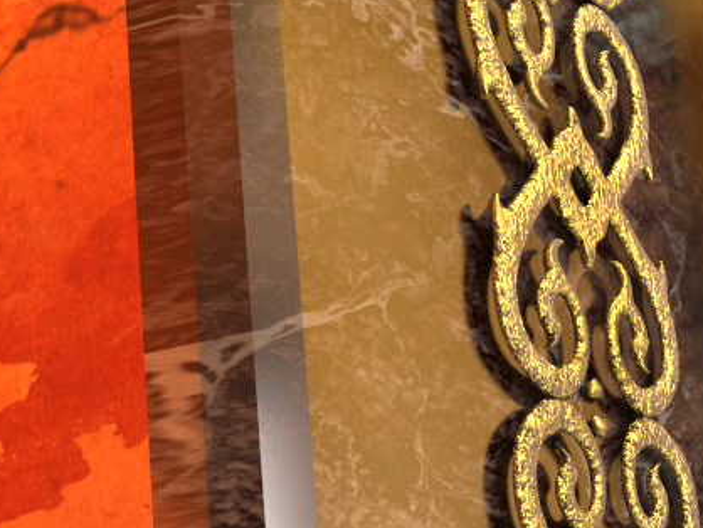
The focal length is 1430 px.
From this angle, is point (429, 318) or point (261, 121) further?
point (429, 318)

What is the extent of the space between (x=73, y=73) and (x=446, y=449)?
0.98 ft

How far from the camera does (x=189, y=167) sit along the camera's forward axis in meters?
0.84

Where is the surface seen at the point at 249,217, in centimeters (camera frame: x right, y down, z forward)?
(-5, -2, 83)

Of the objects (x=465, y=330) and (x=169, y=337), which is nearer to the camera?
(x=169, y=337)

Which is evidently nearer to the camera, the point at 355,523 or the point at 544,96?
the point at 355,523

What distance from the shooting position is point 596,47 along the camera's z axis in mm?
1192

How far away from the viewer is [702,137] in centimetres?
131

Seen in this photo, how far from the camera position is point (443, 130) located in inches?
38.8

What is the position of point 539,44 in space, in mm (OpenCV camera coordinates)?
(135, -167, 1119)

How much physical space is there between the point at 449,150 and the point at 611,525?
0.95ft

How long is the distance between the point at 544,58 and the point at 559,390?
0.85 feet

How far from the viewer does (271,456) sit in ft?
2.60

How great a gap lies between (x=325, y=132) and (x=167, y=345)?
0.16 m

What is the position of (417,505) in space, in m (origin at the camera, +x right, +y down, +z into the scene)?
(0.04, 0.14, 0.86)

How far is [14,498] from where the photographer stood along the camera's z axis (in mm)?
861

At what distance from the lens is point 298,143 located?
870 mm

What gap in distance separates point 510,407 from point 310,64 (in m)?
0.25

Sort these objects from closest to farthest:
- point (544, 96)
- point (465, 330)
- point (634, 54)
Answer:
1. point (465, 330)
2. point (544, 96)
3. point (634, 54)

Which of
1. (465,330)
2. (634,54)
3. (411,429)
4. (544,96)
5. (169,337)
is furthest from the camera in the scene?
(634,54)

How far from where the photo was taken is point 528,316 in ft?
3.31

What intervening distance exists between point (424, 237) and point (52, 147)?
8.3 inches

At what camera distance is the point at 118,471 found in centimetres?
81
